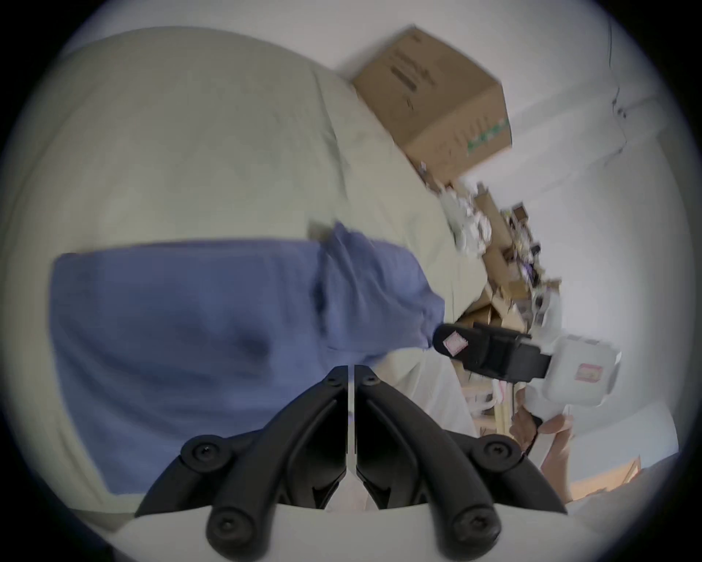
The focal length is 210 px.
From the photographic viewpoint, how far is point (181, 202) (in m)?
0.140

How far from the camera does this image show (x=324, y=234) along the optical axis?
0.251 metres

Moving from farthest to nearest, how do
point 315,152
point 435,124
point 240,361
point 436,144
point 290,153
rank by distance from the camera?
point 436,144, point 435,124, point 315,152, point 290,153, point 240,361

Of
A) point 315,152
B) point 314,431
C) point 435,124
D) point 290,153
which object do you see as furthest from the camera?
point 435,124

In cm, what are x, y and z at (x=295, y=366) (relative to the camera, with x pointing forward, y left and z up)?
(16.1, 4.7, -7.1)

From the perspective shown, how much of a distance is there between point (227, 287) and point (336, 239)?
0.383ft

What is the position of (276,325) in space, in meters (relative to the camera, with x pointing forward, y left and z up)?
(0.160, 0.060, -0.035)

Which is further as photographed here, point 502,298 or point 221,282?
point 502,298

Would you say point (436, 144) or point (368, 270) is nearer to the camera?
point (368, 270)

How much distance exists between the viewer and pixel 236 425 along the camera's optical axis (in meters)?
0.116

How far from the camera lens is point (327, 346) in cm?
18.2

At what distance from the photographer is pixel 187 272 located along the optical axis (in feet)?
0.420

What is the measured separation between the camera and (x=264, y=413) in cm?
13.4

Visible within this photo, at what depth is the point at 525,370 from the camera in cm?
13.6

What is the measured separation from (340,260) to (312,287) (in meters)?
0.041

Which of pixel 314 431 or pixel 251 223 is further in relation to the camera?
pixel 251 223

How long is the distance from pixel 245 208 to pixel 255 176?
0.052 metres

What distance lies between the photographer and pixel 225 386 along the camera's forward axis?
0.122 metres

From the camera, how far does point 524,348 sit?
0.460 feet

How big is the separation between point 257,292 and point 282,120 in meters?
0.310

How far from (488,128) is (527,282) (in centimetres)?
120.3

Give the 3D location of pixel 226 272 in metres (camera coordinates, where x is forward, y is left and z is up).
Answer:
(0.150, 0.101, 0.008)

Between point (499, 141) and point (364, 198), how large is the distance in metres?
0.953
